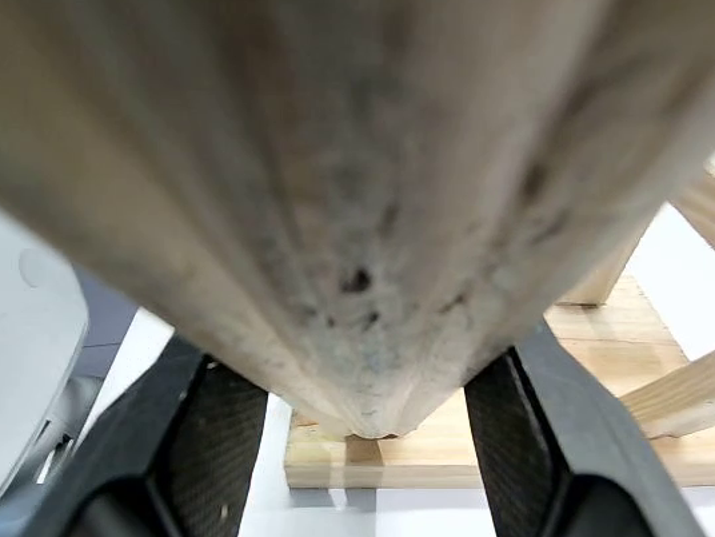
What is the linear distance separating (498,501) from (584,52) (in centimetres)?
6.9

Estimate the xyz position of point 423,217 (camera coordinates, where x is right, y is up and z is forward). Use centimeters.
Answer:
(0.7, 0.6, 4.6)

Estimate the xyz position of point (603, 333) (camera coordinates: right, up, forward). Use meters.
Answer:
(0.145, -0.038, 0.243)

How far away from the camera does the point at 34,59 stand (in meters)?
0.033

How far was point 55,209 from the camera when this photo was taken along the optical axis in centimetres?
4.1

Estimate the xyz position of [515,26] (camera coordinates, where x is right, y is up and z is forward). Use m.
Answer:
(0.013, 0.020, 0.033)

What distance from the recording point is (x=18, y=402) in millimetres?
207

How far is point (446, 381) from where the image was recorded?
7.8cm

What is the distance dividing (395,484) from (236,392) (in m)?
0.177

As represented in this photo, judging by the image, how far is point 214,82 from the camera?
3.5cm

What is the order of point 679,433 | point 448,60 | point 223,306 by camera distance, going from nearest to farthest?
point 448,60 < point 223,306 < point 679,433

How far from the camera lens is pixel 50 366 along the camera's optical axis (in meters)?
0.223

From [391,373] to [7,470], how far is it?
246 millimetres

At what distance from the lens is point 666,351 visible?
23.2 centimetres

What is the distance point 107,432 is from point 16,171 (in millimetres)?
39

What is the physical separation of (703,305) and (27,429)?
1.482ft

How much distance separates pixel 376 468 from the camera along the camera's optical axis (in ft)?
0.672

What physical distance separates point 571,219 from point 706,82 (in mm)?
17

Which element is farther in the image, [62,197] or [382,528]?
[382,528]

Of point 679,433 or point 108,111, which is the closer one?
point 108,111

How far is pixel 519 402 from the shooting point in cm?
6.3

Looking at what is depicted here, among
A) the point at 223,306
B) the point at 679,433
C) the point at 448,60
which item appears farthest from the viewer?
the point at 679,433

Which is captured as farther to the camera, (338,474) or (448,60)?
(338,474)
